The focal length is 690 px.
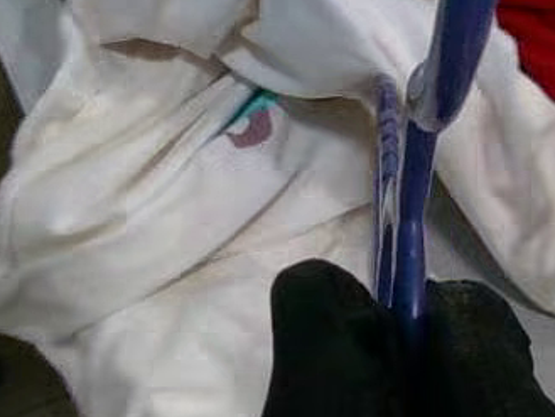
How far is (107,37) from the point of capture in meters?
0.31

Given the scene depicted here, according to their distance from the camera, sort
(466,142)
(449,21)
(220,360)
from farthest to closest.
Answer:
(466,142) > (220,360) > (449,21)

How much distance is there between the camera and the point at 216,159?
0.958 ft

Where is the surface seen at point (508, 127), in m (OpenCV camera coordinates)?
(0.112, -0.039, 0.326)

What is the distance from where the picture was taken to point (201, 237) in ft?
0.93

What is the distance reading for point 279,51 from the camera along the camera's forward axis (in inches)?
10.97

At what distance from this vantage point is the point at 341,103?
30.9cm

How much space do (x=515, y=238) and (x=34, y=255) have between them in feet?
0.74

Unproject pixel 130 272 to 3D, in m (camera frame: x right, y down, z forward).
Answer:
(-0.057, 0.026, 0.275)

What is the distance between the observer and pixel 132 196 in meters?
0.28

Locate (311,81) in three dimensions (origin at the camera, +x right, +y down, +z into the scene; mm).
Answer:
(14, -50, 279)

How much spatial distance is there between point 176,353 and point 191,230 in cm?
5.0

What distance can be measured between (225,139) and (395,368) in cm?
22.8

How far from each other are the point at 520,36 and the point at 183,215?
0.24 metres

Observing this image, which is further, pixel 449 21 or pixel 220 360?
pixel 220 360

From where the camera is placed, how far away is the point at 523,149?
0.33 m

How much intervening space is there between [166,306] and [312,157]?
0.294 ft

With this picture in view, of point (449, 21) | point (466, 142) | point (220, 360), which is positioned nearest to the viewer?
point (449, 21)

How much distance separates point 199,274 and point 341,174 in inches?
2.93

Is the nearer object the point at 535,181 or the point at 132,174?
the point at 132,174

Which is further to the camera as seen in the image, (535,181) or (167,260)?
(535,181)

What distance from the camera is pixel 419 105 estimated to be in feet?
0.23

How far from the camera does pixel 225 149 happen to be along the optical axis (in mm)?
294
